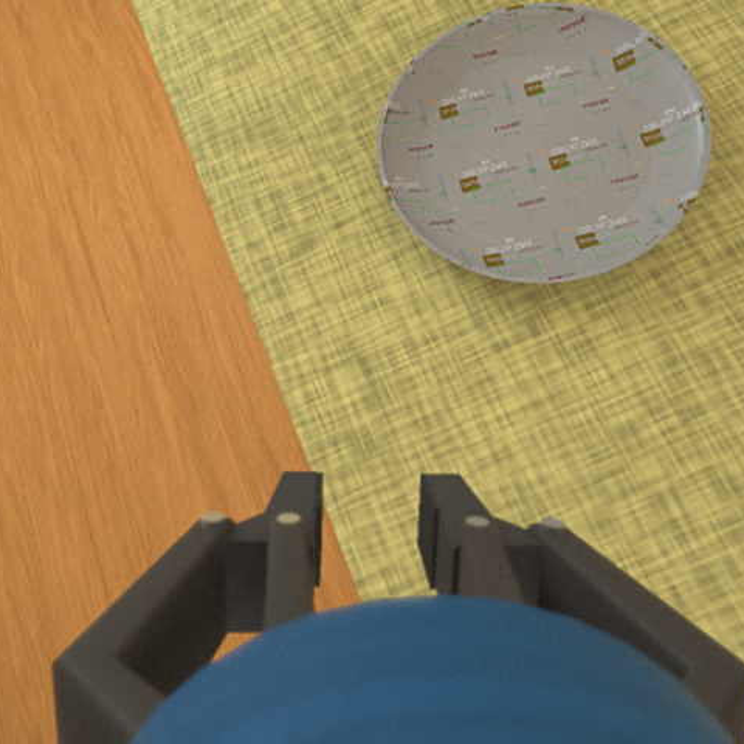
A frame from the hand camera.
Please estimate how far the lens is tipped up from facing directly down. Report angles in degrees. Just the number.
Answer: 15
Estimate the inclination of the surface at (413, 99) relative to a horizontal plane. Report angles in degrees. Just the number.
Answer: 25
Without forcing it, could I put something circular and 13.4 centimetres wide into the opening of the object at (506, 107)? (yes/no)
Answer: yes
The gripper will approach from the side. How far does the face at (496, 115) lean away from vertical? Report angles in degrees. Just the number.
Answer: 90
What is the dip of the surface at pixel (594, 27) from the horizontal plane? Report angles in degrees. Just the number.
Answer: 31
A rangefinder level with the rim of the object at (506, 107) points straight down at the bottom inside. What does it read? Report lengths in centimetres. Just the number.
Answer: 1.4
